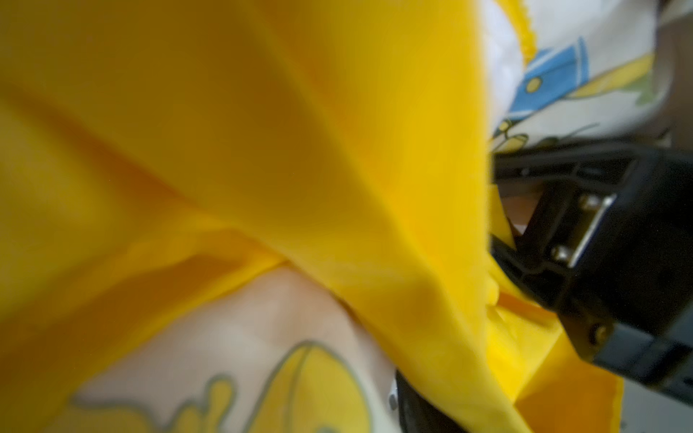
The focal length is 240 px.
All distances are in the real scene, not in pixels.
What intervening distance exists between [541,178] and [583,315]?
0.049 meters

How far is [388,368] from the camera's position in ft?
0.244

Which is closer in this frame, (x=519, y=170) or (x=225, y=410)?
(x=225, y=410)

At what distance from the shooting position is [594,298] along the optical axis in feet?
0.282

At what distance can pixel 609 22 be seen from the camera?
2.78 inches

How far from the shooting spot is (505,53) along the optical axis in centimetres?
7.8

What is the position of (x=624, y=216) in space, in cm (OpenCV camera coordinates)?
(9.3, -0.2, 7.9)

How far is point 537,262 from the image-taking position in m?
0.099

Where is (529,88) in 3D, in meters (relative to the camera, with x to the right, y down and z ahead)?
(0.069, -0.045, 0.088)

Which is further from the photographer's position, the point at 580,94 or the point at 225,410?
the point at 580,94

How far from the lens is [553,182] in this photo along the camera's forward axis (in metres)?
0.093

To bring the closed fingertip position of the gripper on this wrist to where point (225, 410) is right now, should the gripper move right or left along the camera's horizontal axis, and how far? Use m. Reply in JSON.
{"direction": "left", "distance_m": 0.029}

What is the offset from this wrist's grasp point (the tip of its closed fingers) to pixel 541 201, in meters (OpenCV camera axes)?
(0.082, -0.058, 0.003)

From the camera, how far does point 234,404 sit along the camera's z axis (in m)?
0.061

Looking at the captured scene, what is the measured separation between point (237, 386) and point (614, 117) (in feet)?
0.472

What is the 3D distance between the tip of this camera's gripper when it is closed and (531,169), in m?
0.101

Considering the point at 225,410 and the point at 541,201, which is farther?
the point at 541,201

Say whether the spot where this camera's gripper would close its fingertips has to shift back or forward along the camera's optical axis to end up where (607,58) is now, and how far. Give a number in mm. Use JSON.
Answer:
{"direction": "back", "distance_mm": 18}

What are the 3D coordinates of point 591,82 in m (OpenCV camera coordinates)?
(0.085, -0.044, 0.082)

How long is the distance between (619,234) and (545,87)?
0.176ft

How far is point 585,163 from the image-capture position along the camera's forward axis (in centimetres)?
8.3

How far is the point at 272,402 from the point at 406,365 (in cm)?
3.9

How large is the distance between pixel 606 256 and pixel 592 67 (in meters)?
0.060

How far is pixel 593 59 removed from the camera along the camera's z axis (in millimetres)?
78

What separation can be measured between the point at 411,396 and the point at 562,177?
0.088m
